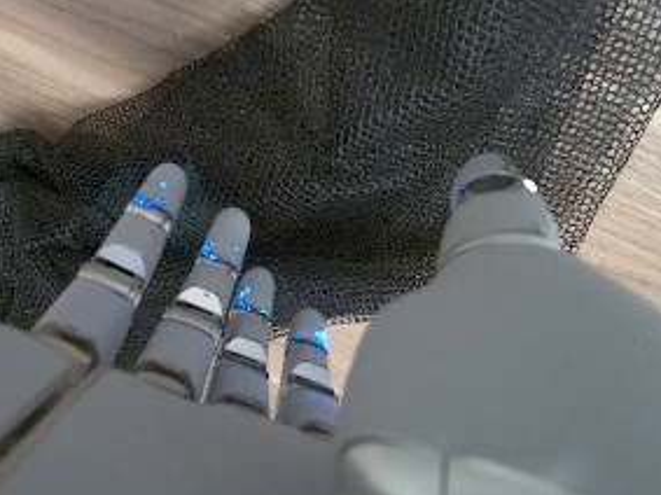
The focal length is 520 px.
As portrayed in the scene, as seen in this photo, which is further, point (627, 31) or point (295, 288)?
point (295, 288)

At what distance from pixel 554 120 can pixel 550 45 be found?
0.032 meters

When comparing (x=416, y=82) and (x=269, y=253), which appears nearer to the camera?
(x=416, y=82)

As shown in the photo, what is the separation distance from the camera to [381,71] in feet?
0.756

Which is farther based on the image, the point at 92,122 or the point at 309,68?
the point at 92,122

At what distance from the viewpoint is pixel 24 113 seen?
30.2cm

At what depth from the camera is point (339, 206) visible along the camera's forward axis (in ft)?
0.864

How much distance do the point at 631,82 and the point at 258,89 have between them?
0.159m

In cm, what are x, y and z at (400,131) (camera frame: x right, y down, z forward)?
(2.9, -4.7, 24.0)

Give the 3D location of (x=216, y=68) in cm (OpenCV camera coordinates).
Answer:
(-5.8, -8.1, 25.7)

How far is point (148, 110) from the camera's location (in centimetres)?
27.4

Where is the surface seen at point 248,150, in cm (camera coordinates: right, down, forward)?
(-4.3, -4.5, 26.5)

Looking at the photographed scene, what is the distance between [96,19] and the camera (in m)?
0.260

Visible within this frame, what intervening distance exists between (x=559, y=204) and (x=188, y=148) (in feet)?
0.613

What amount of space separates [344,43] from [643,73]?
121 millimetres

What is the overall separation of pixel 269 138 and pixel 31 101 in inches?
6.09

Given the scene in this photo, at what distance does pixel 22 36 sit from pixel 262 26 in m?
0.140

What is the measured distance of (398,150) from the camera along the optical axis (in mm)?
245

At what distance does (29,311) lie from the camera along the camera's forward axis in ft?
0.931

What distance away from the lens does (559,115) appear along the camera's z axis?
241 mm

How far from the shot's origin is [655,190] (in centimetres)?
26.7
